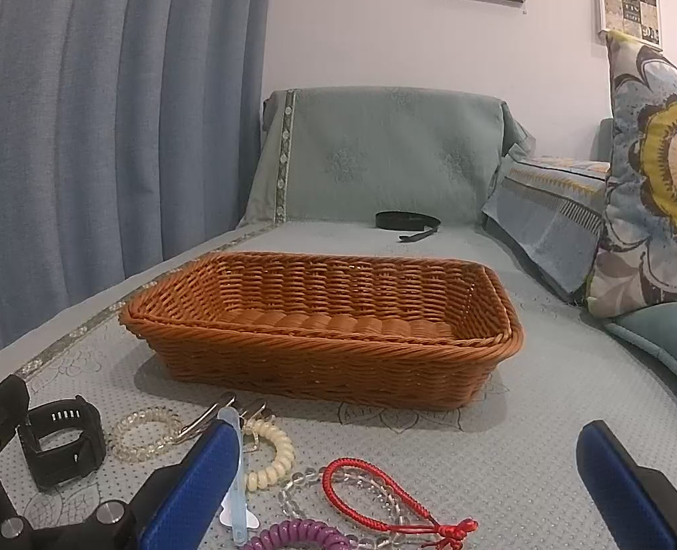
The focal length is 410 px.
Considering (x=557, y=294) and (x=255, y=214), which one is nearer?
(x=557, y=294)

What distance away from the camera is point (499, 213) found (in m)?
1.063

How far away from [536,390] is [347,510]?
0.627 ft

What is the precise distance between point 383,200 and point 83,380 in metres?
1.043

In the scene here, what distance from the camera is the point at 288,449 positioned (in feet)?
0.741

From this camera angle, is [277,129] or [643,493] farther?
[277,129]

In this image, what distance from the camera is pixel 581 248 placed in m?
0.533

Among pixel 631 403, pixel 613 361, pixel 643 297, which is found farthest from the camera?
pixel 643 297

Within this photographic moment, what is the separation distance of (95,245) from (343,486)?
728 mm

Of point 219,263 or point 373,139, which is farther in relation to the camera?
point 373,139

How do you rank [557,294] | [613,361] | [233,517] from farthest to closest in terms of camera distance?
[557,294], [613,361], [233,517]

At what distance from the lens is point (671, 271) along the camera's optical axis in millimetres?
350

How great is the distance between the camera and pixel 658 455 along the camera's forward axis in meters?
0.201

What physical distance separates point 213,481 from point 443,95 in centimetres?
132.8

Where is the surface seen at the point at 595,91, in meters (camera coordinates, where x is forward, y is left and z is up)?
(1.207, -0.917, 0.722)

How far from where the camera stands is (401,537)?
163 mm

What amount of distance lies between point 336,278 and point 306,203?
2.941 ft

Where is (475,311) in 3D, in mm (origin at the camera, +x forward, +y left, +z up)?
(332, -115, -30)

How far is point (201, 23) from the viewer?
2.873ft

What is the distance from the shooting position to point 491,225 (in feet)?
3.671

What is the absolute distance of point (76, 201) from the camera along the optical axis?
2.196ft

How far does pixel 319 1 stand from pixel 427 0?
15.66 inches

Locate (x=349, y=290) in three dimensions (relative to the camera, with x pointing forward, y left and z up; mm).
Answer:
(408, -11, -15)
